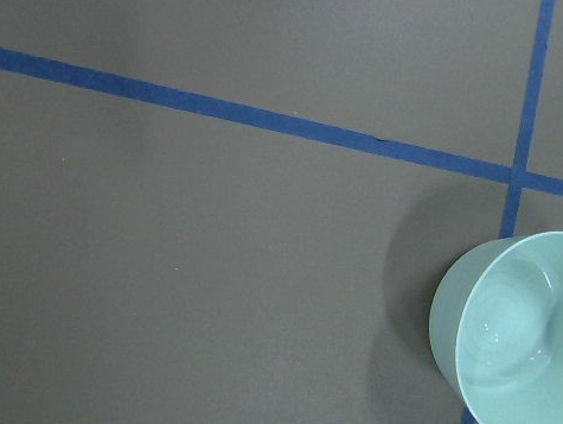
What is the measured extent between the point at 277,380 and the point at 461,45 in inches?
8.73

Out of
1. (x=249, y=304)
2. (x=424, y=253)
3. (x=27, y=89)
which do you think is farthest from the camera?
(x=424, y=253)

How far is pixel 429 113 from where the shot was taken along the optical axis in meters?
0.326

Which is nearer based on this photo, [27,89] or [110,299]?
[27,89]

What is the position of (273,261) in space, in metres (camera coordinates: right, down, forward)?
(-0.005, 0.028, 0.308)

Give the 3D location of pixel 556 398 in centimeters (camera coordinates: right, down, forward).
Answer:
(16.1, 10.9, 33.7)

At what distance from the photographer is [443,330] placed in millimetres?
312

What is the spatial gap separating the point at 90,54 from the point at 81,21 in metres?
0.016

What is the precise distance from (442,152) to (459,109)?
2.7cm

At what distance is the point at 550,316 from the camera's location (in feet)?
1.166

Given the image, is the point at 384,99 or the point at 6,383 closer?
the point at 6,383

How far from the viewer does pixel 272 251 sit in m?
0.307

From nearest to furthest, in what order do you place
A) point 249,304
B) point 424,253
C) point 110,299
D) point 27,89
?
1. point 27,89
2. point 110,299
3. point 249,304
4. point 424,253

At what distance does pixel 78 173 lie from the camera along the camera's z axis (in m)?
0.273

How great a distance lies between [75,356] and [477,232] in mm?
241

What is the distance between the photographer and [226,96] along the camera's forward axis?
0.955 ft

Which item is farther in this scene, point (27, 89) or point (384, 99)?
point (384, 99)

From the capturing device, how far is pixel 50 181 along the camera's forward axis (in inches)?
10.63

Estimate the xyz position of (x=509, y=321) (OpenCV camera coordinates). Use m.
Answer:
(0.140, 0.067, 0.350)

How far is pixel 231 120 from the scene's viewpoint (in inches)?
11.54

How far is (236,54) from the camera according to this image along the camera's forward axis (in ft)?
0.952

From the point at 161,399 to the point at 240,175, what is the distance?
0.128 metres

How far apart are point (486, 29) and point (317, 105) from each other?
11.7cm
